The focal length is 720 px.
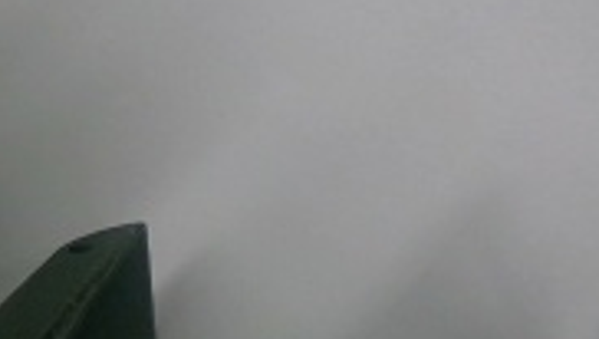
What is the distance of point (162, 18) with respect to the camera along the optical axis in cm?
13.9

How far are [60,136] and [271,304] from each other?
0.046 m

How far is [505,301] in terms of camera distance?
124 millimetres

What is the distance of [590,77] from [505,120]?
24mm

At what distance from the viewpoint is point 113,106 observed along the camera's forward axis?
129mm

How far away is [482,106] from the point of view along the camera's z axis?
0.141 metres

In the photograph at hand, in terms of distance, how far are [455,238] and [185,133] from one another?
0.052 m

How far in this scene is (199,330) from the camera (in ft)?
0.374

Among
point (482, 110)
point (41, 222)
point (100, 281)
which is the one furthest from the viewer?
point (482, 110)

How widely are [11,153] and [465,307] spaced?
82 millimetres

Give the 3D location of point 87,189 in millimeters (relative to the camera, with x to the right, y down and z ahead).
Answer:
(-36, 3, 122)

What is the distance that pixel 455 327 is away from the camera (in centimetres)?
12.1

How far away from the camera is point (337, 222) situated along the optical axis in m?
0.126

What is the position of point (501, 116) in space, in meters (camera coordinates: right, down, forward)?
(0.040, -0.010, 0.141)

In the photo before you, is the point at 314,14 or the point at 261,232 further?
the point at 314,14

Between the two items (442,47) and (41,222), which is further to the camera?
(442,47)

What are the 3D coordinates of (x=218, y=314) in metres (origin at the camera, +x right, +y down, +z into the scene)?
(-0.013, 0.024, 0.116)

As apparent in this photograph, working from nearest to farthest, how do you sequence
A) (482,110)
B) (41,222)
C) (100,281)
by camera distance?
(100,281) < (41,222) < (482,110)

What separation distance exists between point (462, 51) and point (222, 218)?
61mm

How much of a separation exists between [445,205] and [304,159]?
0.089 feet

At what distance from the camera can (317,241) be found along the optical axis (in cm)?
12.4

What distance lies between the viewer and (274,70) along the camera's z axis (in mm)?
137
